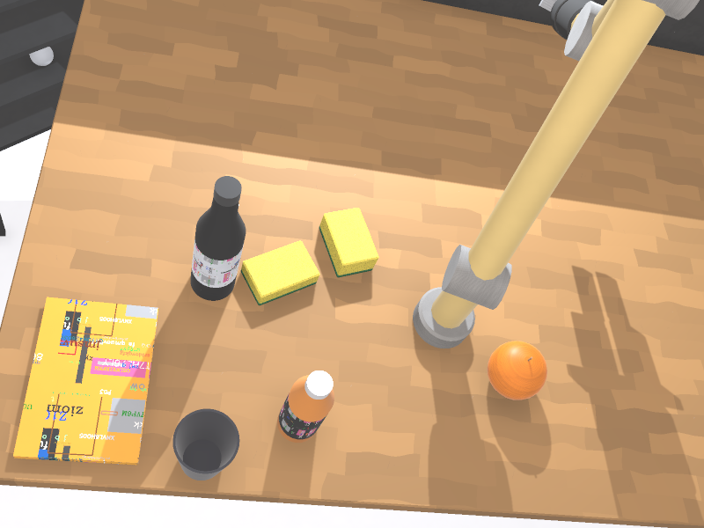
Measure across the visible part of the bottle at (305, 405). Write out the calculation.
Real size ≈ 4.9 cm
Edges: (288, 396), (325, 415)
Size in pixels = √((325 − 288)² + (415 − 396)²) = 42 px
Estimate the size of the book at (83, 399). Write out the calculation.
Real size ≈ 20.3 cm
Edges: (75, 461), (96, 302)
Size in pixels = √((96 − 75)² + (461 − 302)²) = 160 px
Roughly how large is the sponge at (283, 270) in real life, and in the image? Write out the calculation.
Real size ≈ 9.5 cm
Edges: (248, 284), (311, 259)
Size in pixels = √((311 − 248)² + (284 − 259)²) = 68 px
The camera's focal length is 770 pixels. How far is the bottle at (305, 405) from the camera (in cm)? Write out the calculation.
Distance from the camera = focal length × real size / size in pixels = 770 × 4.9 / 42 = 89.8 cm
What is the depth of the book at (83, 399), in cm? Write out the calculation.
Distance from the camera = focal length × real size / size in pixels = 770 × 20.3 / 160 = 97.7 cm
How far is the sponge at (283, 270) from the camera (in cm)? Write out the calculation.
Distance from the camera = focal length × real size / size in pixels = 770 × 9.5 / 68 = 107.6 cm
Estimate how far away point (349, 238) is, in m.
1.09
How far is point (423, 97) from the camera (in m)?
1.31
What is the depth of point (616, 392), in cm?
111.9
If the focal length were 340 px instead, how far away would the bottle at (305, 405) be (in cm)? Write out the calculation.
Distance from the camera = focal length × real size / size in pixels = 340 × 4.9 / 42 = 39.7 cm
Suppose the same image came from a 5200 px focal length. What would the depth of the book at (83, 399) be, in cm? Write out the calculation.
Distance from the camera = focal length × real size / size in pixels = 5200 × 20.3 / 160 = 659.8 cm
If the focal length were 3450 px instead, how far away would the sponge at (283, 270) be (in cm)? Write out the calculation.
Distance from the camera = focal length × real size / size in pixels = 3450 × 9.5 / 68 = 482.0 cm
